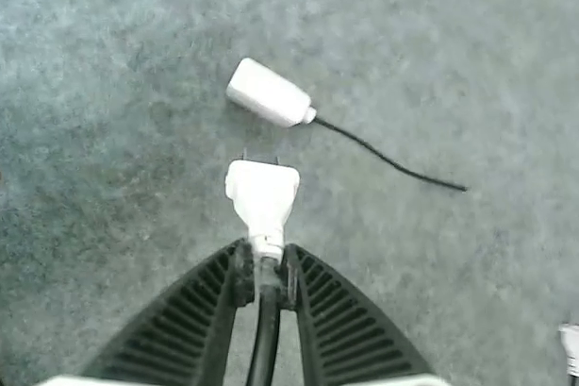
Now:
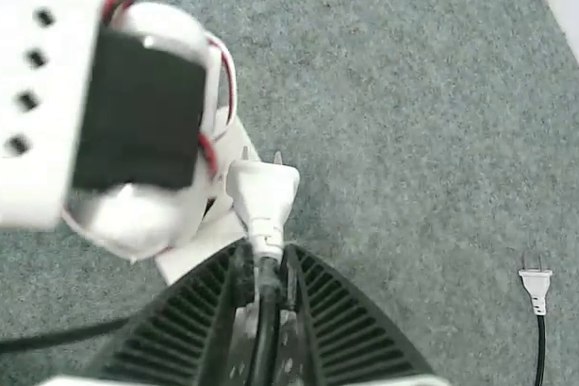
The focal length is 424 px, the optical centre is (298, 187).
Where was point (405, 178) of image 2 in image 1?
[449, 215]
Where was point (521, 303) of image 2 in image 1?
[555, 358]
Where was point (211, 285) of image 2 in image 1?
on the gripper
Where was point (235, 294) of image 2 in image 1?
on the gripper
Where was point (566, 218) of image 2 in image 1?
out of view
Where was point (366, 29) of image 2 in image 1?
[430, 39]
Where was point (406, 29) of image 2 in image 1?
[479, 41]
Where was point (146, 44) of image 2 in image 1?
moved
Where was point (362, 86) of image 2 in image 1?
[416, 107]
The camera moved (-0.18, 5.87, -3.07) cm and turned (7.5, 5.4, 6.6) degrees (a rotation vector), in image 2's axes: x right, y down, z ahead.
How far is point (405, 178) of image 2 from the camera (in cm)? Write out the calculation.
Match in image 1: (449, 215)
Lens distortion: small
Corrected for the turn = (449, 215) rotated by (-7.5, -5.4, -6.6) degrees = (412, 255)
Disparity in y = 255 − 178 = 77 px
Pixels from centre = 255 − 187 = 68 px
Depth = (focal length × move down − pixels from centre × move ahead) ÷ disparity = (424 × 5.87 − 68 × (-3.07)) ÷ 77 = (2488.88 − (-208.76)) ÷ 77 = 2697.64 ÷ 77 = 35.0 cm
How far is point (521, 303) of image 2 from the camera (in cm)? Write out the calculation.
Match in image 1: (555, 358)
Lens distortion: small
Corrected for the turn = (555, 358) rotated by (-7.5, -5.4, -6.6) degrees = (537, 385)
Disparity in y = 385 − 303 = 82 px
Pixels from centre = 385 − 187 = 198 px
Depth = (focal length × move down − pixels from centre × move ahead) ÷ disparity = (424 × 5.87 − 198 × (-3.07)) ÷ 82 = (2488.88 − (-607.86)) ÷ 82 = 3096.74 ÷ 82 = 37.8 cm
